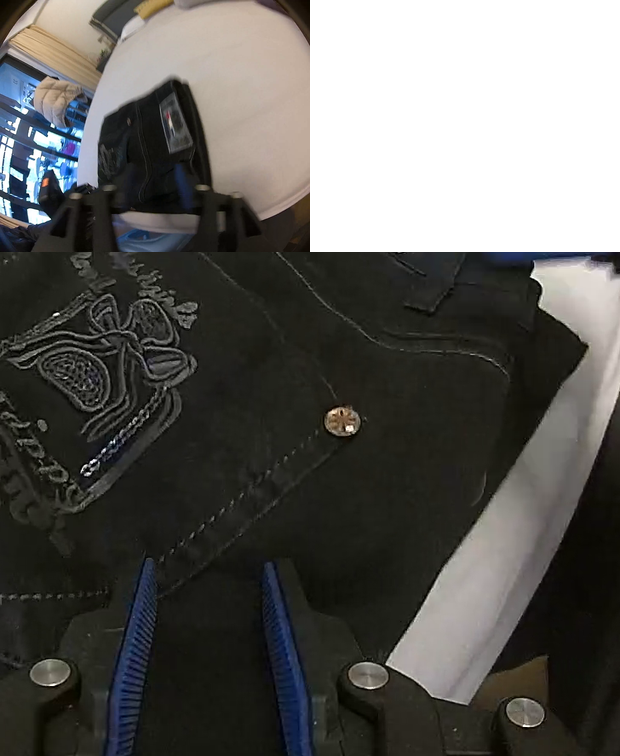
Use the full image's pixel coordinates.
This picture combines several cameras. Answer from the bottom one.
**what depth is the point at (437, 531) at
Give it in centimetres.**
17.0 cm

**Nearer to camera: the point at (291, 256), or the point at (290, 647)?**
the point at (290, 647)

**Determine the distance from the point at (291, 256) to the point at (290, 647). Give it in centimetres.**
15.0 cm

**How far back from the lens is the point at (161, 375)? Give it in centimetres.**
15.0 cm

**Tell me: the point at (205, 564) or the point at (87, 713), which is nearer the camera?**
the point at (87, 713)

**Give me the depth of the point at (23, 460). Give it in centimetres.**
13.0 cm

